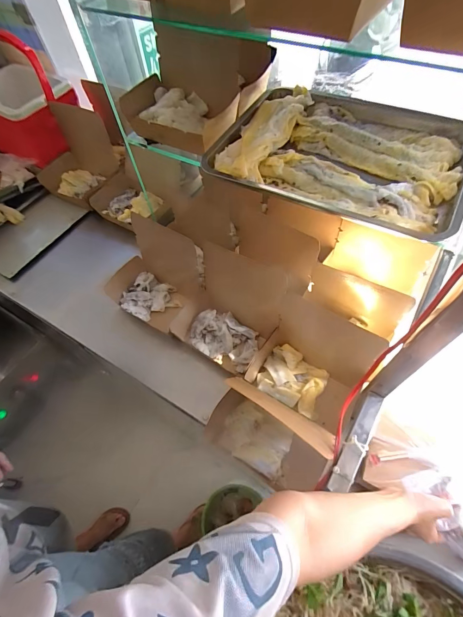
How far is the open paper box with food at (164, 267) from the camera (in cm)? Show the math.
Edges: (177, 232), (142, 320)
True size: about 20.4 cm
Apparent size = sqrt((177 - 142)^2 + (320 - 232)^2) = 95 px
Focal length: about 330 px
Distance from the camera = focal length * true size / apparent size = 330 * 20.4 / 95 = 70.9 cm
